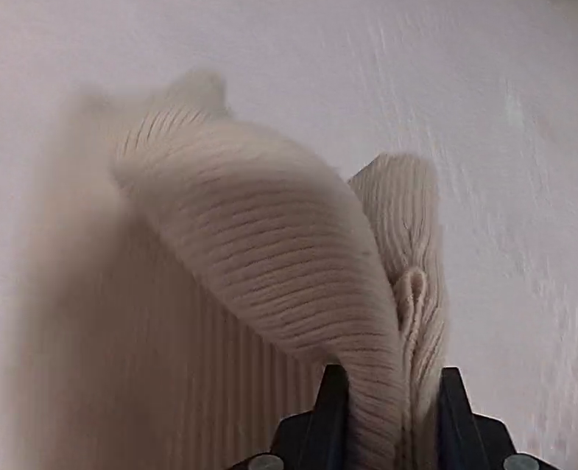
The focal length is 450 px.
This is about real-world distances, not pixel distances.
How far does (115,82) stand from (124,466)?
0.25m

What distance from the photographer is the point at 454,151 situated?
1.338 feet

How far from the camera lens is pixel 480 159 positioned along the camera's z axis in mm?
419

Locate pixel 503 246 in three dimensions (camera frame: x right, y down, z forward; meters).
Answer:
(0.185, 0.009, 0.363)

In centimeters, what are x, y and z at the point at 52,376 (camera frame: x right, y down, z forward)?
(-11.7, 6.3, 18.9)

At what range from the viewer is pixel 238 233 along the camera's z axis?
112 mm

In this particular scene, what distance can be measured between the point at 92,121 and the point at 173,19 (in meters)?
0.15

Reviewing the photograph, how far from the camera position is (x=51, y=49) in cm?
29.2

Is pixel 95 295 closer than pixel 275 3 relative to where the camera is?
Yes

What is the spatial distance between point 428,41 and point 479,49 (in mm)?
112

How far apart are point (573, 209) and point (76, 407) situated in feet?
1.67

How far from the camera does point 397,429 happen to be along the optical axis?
9.2cm

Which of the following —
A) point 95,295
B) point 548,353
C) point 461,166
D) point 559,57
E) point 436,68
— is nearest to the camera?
point 95,295

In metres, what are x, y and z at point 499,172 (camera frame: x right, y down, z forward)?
(0.211, -0.067, 0.421)

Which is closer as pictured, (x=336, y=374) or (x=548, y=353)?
(x=336, y=374)

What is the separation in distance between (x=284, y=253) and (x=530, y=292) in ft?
1.04

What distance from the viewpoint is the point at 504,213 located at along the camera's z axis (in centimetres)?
38.8

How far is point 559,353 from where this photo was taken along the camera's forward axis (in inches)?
12.49

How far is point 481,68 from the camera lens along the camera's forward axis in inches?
21.01

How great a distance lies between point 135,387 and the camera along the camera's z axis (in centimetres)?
19.3

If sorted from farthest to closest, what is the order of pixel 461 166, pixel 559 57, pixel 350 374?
pixel 559 57
pixel 461 166
pixel 350 374

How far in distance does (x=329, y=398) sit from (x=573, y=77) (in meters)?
0.86

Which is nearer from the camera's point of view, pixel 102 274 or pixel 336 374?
pixel 336 374
